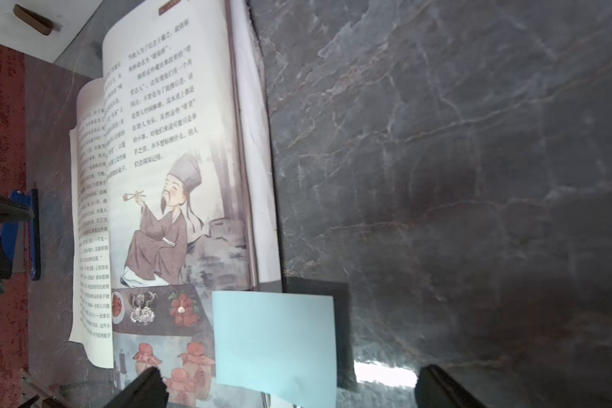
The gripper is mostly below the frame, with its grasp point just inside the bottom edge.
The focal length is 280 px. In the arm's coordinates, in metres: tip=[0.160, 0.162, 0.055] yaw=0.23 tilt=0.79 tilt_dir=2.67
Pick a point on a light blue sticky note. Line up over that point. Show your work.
Light blue sticky note: pixel (274, 335)
Spot straight below the gripper: (353, 339)
Error right in the picture ≈ -0.043 m
Error up in the picture ≈ -0.005 m
Picture right, in the arm's axes = (cos(yaw), sin(yaw)) = (cos(0.23), sin(0.23)) = (0.974, 0.228)
Picture up, in the arm's axes = (-sin(yaw), cos(yaw)) = (-0.228, 0.974)
Move = error right × picture right + error up × picture up = -0.043 × (0.974, 0.228) + (-0.005) × (-0.228, 0.974) = (-0.041, -0.015) m
New position = tip + move = (0.160, 0.162) + (-0.041, -0.015) = (0.119, 0.147) m
Distance to move = √((-0.041)² + (-0.015)²) = 0.044 m
Lined up before moving (within 0.02 m)? 0.044 ≥ 0.02, so no
